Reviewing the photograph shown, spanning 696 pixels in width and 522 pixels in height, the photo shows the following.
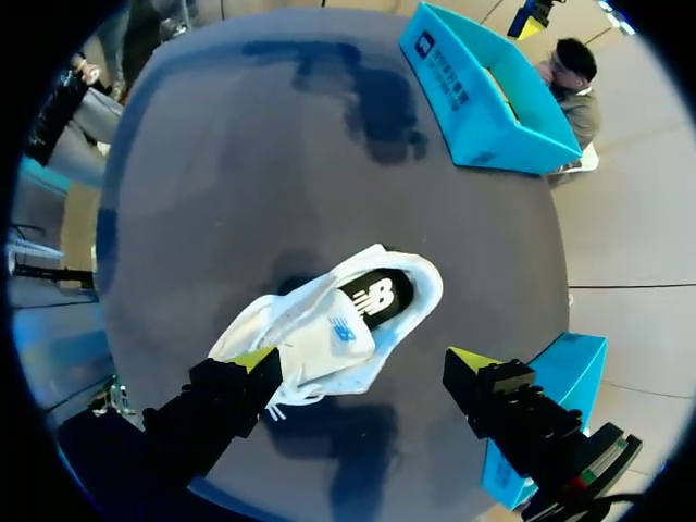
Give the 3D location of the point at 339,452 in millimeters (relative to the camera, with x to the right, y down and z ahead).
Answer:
(-36, 282, 263)

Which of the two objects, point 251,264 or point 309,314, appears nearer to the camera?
point 309,314

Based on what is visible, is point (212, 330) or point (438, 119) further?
point (438, 119)

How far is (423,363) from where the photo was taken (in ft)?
0.99

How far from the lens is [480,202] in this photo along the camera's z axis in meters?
0.34

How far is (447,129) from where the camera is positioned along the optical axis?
319 millimetres

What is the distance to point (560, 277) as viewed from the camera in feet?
1.33

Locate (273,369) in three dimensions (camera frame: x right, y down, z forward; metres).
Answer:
(-0.042, 0.048, 0.095)

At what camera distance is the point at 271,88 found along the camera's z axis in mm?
269

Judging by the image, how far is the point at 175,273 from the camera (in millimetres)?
226

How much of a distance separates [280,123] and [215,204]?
0.489 ft

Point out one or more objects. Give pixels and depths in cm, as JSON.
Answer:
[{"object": "sneaker", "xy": [314, 332], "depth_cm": 18.2}, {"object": "black insole", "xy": [375, 297], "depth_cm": 20.5}]

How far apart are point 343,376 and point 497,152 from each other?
373mm

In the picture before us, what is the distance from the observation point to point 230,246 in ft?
0.81

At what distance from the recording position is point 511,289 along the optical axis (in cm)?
35.2

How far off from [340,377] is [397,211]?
22.1 centimetres

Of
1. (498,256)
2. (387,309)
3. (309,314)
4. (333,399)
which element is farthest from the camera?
(498,256)

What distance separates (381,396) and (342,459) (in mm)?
134
